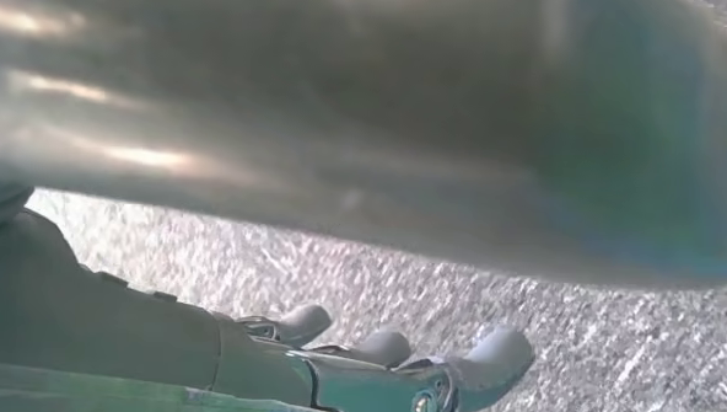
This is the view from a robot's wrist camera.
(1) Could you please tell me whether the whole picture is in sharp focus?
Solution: No, the picture is rather soft, and the large surface across the top is especially blurry.
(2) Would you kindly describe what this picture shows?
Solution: A robotic hand with pale, rounded fingertips is seen along the lower edge, beneath a large, blurry, shiny object and in front of a speckled grey surface.
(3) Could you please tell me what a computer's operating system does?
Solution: An operating system manages the computer's hardware and lets other programs run on it.
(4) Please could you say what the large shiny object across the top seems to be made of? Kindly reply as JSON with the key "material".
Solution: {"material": "metal"}
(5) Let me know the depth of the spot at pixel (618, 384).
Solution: 13.7 inches.
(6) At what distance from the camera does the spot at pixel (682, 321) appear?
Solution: 13.3 inches.
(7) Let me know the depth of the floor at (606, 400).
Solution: 13.7 inches.
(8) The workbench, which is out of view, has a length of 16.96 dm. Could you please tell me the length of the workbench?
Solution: The workbench is 16.96 dm long.
